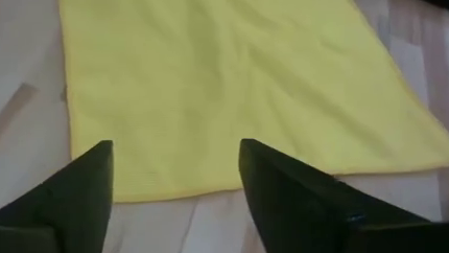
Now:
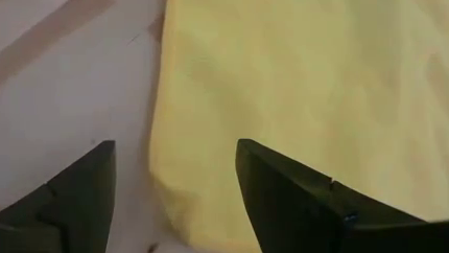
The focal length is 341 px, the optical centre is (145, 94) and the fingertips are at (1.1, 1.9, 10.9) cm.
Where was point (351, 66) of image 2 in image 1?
[194, 73]
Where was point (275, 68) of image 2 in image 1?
[140, 93]
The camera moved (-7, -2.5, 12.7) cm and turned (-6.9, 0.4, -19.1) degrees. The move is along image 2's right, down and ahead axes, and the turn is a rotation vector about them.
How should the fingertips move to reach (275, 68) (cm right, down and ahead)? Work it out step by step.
Match in image 1: (140, 93)
Lens distortion: small
With the camera's turn undone = (140, 93) rotated by (6.9, -0.4, 19.1) degrees = (145, 50)
Parallax in x = 145 − 275 = -130 px
Pixels from centre = 145 − 145 = 0 px
Depth = (focal length × move right − pixels from centre × move ahead) ÷ parallax = (341 × (-7) − 0 × 12.7) ÷ (-130) = (-2387 − 0) ÷ (-130) = -2387 ÷ (-130) = 18.4 cm
Right of the camera = (x − centre x) × depth ÷ focal length = (275 − 145) × 18.4 ÷ 341 = 7.0 cm
Down from the camera = (y − centre y) × depth ÷ focal length = (68 − 94) × 18.4 ÷ 341 = -1.4 cm
Offset = (right, down, depth) − fingertips = (7.0, -1.4, 18.4) − (1.1, 1.9, 10.9) = (5.9, -3.3, 7.5) cm
Between the fingers? no
